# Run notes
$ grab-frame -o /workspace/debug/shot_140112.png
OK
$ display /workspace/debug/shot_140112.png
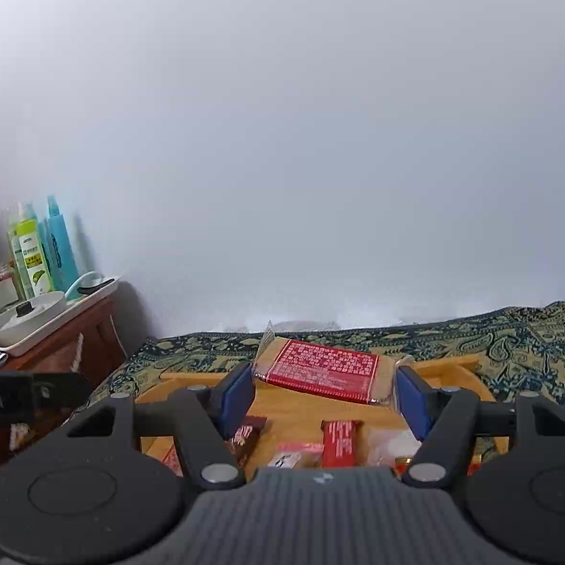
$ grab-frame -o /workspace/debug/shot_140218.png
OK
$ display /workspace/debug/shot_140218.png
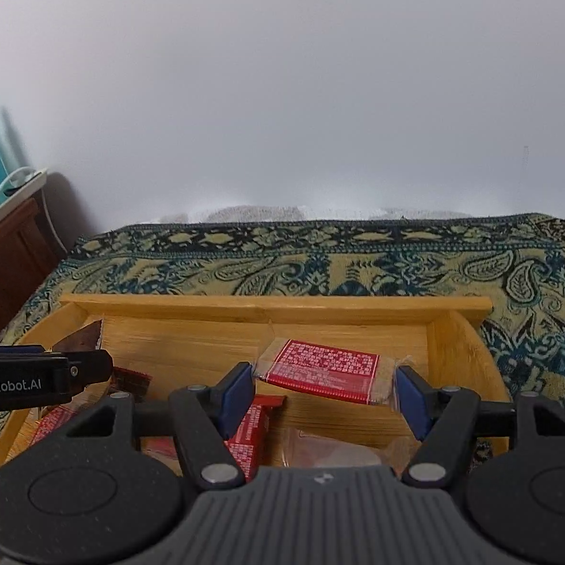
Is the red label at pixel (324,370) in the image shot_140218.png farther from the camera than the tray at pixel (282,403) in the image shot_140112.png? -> No
